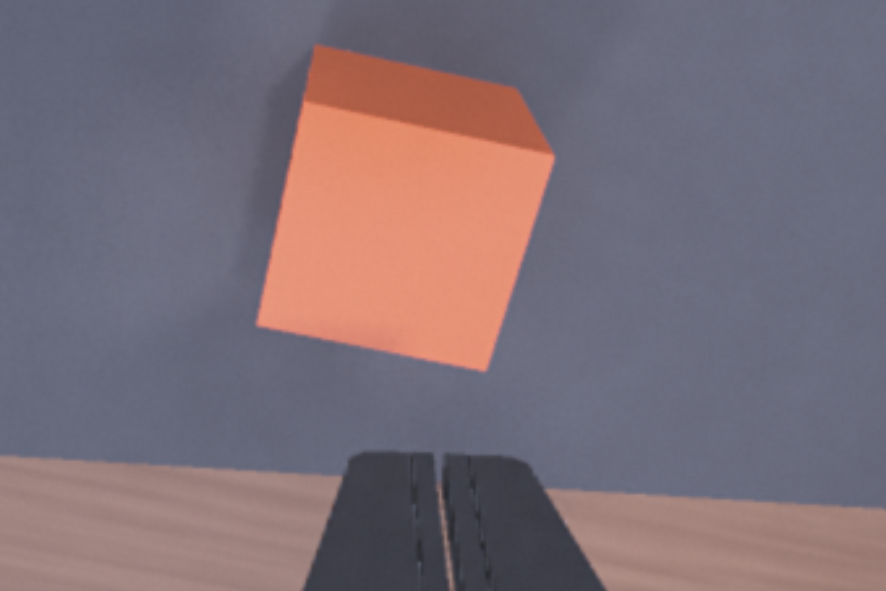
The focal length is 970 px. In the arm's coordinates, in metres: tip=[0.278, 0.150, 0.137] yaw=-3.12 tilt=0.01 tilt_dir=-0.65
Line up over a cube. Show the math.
Cube: at (403, 210)
Spot straight below the gripper: (412, 259)
Error right in the image ~ -0.001 m
Error up in the image ~ 0.008 m
Image right, in the arm's axes = (cos(yaw), sin(yaw)) = (cos(-3.12), sin(-3.12)) = (-1.000, -0.022)
Image up, in the arm's axes = (-sin(yaw), cos(yaw)) = (0.022, -1.000)
Move = error right * image right + error up * image up = -0.001 * (-1.000, -0.022) + 0.008 * (0.022, -1.000) = (0.001, -0.008) m
New position = tip + move = (0.278, 0.150) + (0.001, -0.008) = (0.279, 0.142) m
Distance to move = sqrt(0.001**2 + (-0.008)**2) = 0.008 m
Already lined up (within 0.02 m)? 0.008 < 0.02, so yes
